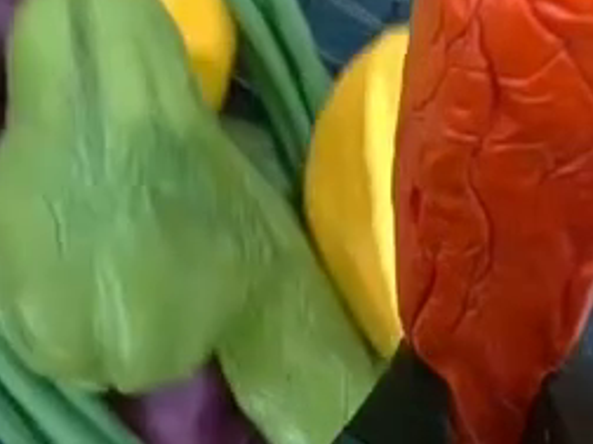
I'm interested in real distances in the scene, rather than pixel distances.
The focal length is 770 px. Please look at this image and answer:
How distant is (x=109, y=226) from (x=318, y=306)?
65 millimetres

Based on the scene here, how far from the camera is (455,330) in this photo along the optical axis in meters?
0.083

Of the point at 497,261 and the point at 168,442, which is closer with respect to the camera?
the point at 497,261

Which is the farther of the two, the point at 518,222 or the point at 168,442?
the point at 168,442

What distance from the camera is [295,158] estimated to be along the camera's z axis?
0.252 meters

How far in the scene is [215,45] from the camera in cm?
24.1

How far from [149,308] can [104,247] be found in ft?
0.062

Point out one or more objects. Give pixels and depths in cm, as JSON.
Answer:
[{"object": "green pepper", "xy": [102, 189], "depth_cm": 18.3}]

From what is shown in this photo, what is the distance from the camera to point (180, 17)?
236 mm

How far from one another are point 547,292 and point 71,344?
0.133 metres

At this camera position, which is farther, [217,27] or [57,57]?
[217,27]

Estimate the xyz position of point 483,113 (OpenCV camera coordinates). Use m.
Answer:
(0.017, -0.010, 0.068)

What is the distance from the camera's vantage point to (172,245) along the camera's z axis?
0.195 meters

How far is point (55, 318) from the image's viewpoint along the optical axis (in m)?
0.180

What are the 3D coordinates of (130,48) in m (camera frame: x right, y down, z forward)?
(-0.041, -0.044, 0.199)

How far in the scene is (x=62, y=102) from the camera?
0.186 meters

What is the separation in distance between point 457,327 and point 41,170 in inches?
4.84

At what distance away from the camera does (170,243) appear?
7.64 inches
